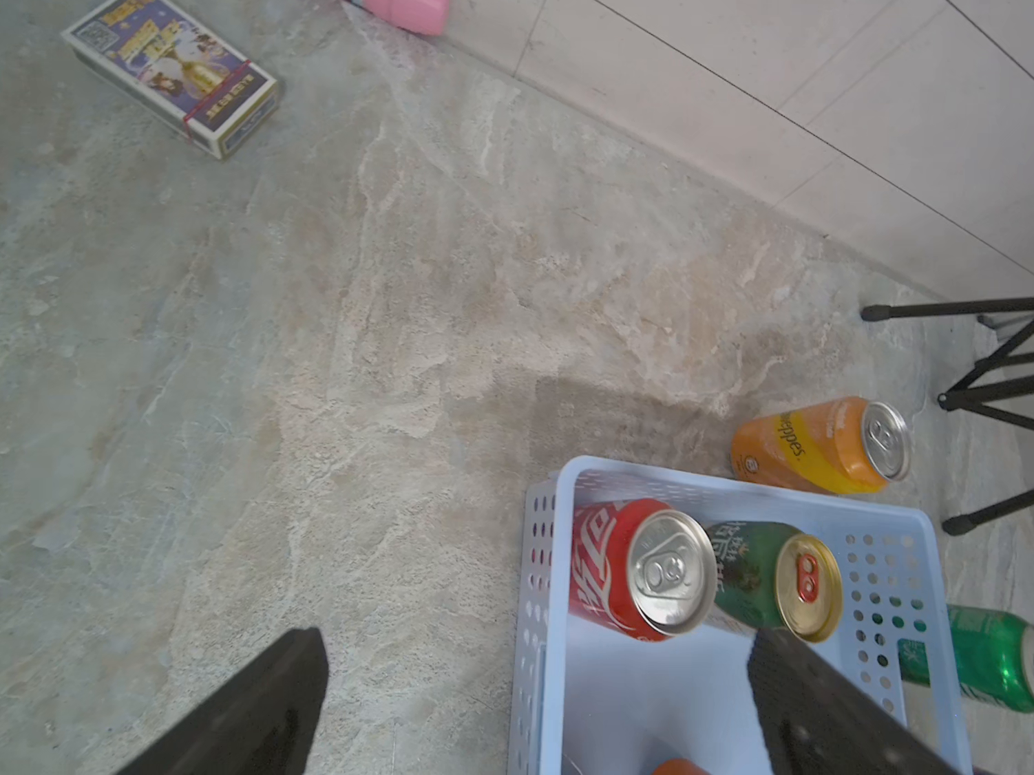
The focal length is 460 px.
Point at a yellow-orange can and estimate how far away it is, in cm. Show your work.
Position in the image: (836, 446)
Edge pixels: (821, 403), (821, 493)
Size in the image = 493 - 403 = 90 px
True size ≈ 6.1 cm
Depth = focal length * true size / size in the image = 460 * 6.1 / 90 = 31.2 cm
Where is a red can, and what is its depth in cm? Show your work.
Position in the image: (644, 555)
Edge pixels: (571, 565), (716, 573)
Size in the image = sqrt((716 - 571)^2 + (573 - 565)^2) = 145 px
True size ≈ 7.2 cm
Depth = focal length * true size / size in the image = 460 * 7.2 / 145 = 22.8 cm
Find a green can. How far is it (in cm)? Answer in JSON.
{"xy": [1006, 652], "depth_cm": 33.1}
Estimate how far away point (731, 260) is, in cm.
45.8
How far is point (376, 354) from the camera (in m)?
0.296
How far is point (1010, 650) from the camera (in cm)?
33.0
